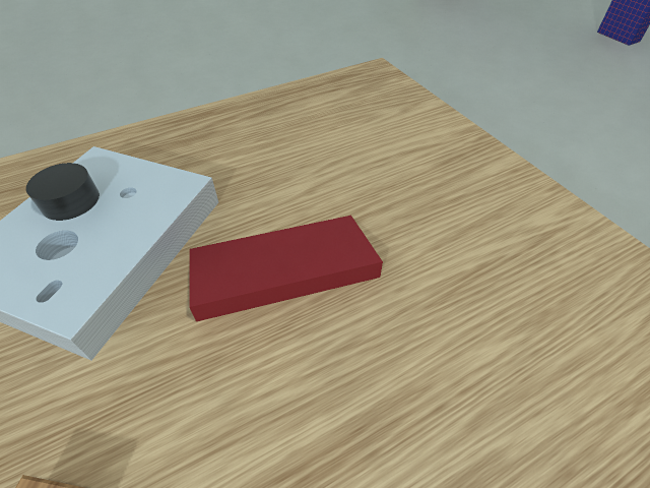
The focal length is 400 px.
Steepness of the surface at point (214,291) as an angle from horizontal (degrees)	15
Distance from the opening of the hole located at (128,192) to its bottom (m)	0.005
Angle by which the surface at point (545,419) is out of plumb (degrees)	90
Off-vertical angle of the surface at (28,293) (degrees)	90
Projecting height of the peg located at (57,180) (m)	0.018
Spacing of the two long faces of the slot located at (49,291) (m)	0.008
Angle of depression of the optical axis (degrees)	49
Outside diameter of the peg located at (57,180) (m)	0.038
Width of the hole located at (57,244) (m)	0.025
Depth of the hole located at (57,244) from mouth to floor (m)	0.016
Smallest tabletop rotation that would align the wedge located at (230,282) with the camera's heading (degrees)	74
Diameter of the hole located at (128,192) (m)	0.011
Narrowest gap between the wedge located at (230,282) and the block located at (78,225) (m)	0.005
